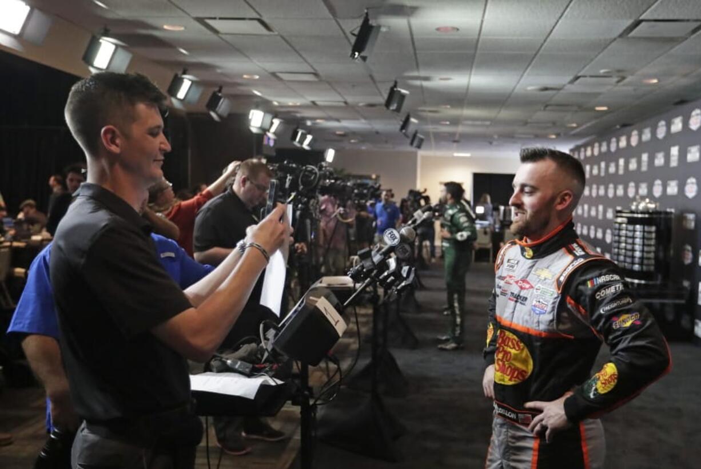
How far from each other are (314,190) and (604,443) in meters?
2.69

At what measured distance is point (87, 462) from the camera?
120 centimetres

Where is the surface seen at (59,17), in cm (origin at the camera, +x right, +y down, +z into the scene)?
(-241, -179, 528)

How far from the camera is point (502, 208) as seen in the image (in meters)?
14.8

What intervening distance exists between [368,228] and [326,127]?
4819 millimetres

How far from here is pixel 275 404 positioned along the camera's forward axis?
1.92 metres

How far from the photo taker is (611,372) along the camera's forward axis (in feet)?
4.78

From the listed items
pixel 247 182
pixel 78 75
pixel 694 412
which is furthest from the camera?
pixel 78 75

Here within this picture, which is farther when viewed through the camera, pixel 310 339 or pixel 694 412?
pixel 694 412

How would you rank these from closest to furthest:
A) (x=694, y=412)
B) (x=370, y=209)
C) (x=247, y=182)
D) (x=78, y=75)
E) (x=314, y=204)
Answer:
(x=247, y=182) → (x=694, y=412) → (x=314, y=204) → (x=78, y=75) → (x=370, y=209)

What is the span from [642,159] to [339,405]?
6992mm

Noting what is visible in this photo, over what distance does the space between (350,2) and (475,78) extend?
327 cm

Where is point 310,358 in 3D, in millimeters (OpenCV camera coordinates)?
(-103, 322, 1660)

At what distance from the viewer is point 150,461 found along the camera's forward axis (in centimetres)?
126

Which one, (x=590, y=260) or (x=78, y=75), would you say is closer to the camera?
(x=590, y=260)

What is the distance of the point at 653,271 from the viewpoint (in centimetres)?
718

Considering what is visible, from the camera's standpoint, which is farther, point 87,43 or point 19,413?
point 87,43

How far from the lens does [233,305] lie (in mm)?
1180

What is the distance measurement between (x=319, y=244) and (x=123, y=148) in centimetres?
616

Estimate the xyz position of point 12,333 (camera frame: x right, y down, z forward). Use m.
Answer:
(-0.97, 0.28, 1.83)

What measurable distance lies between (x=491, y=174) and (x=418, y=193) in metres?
13.3

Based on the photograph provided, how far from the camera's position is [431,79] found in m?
7.40

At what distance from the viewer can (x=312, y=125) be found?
12977 mm
